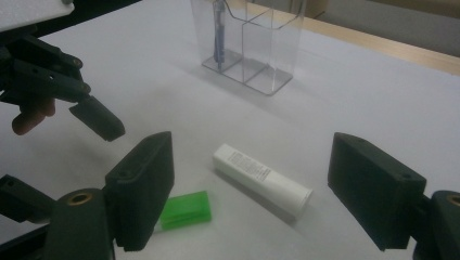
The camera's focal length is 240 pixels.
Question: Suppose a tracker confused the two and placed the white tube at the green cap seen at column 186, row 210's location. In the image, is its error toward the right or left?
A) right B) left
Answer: B

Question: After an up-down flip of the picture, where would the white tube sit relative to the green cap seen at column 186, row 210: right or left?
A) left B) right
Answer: B

